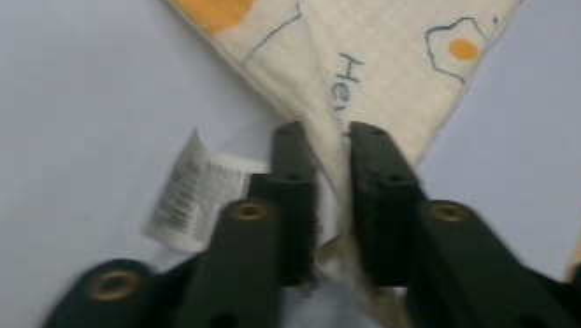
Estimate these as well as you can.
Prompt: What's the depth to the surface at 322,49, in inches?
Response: Somewhere near 4.7 inches.

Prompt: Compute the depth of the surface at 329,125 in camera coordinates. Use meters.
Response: The depth is 0.105 meters.

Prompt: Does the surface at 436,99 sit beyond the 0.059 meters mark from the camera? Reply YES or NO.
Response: YES

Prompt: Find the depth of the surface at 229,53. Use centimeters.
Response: Somewhere near 11.2 centimeters.

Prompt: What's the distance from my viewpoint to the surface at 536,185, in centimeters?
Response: The depth is 12.8 centimeters.

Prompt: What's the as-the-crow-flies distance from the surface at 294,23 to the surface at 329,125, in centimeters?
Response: Close to 3.7 centimeters.

